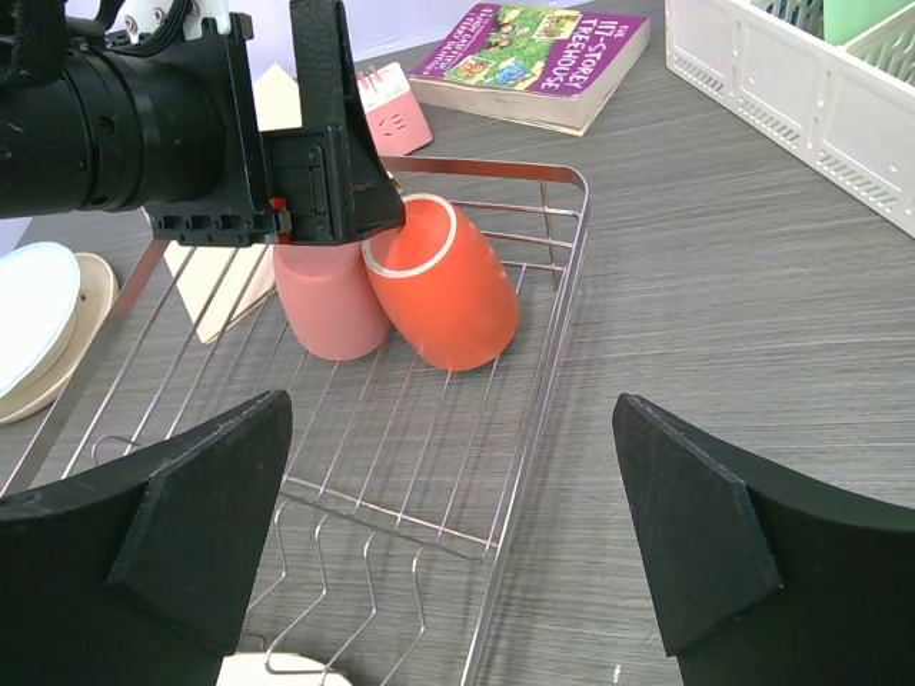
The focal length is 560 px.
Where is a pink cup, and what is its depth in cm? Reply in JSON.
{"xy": [338, 320], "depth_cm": 36.4}
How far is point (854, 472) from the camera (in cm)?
30.1
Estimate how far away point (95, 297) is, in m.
0.58
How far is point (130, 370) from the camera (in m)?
0.53
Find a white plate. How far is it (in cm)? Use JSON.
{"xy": [39, 275], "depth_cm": 57.7}
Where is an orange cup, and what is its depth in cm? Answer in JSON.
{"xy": [436, 272], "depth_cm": 30.6}
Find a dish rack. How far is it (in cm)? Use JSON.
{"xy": [411, 460], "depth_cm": 39.0}
